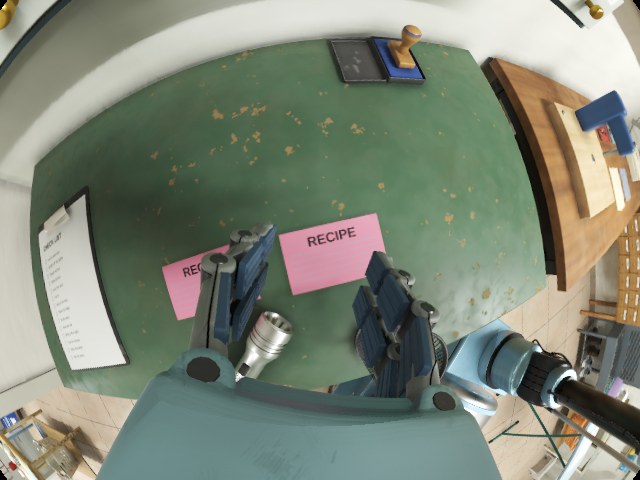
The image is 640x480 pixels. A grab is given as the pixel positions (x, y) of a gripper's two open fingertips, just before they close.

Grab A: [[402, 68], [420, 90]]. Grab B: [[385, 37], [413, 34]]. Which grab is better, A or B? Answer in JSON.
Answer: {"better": "B", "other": "finger_hits_object"}

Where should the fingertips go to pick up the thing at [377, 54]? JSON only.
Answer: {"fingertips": [[398, 31], [415, 52]]}

